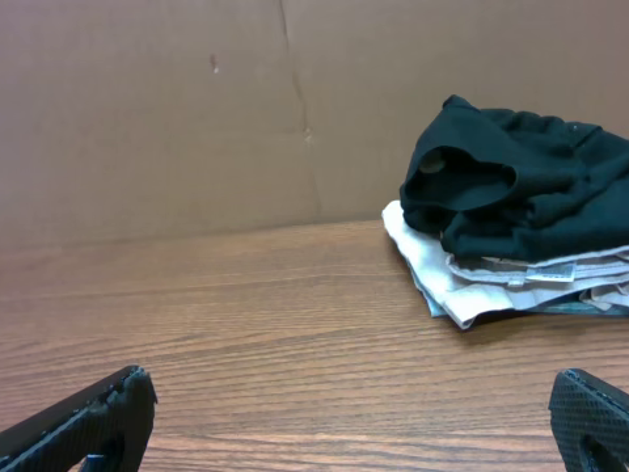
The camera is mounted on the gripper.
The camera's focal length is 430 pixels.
Straight-line distance, the surface at <237, 314> to the surface at <277, 36>: 13.4 in.
Straight-line distance, the surface at <351, 366> to the surface at <143, 275>: 13.8 in.
Straight-line distance, the surface at <117, 125> to the surface at <271, 445>: 19.6 in.
In this image, the surface at <351, 366> is behind the surface at <271, 445> by roughly 2.2 in.
The z-distance from the camera to the surface at <247, 62> is 21.7 in.
The surface at <143, 275> sits deeper in the scene than the surface at <237, 314>, by 4.9 in.
For the surface at <277, 36> versus the surface at <117, 125>, the deeper object is the surface at <117, 125>.
